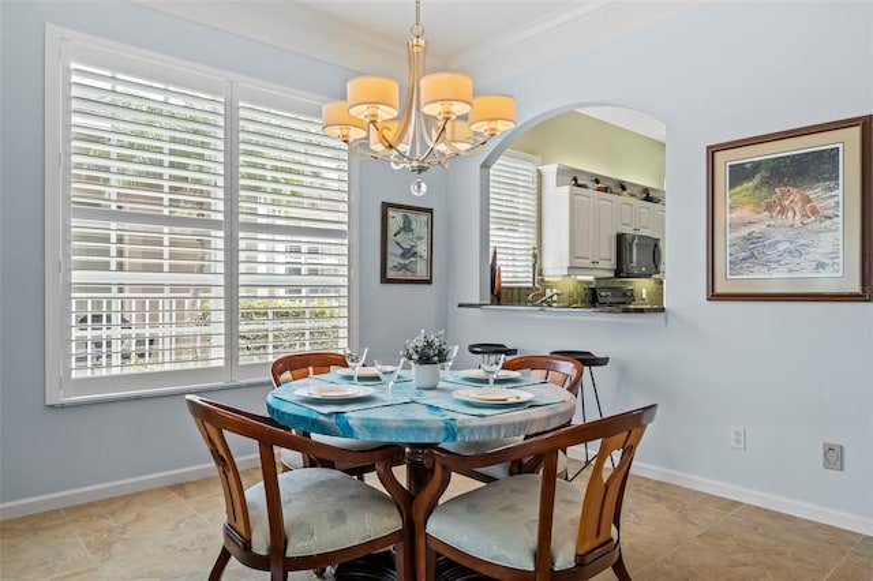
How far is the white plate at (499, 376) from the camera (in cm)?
260.3
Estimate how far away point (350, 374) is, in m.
2.61
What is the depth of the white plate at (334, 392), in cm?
220.3
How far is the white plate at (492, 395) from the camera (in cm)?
212.8
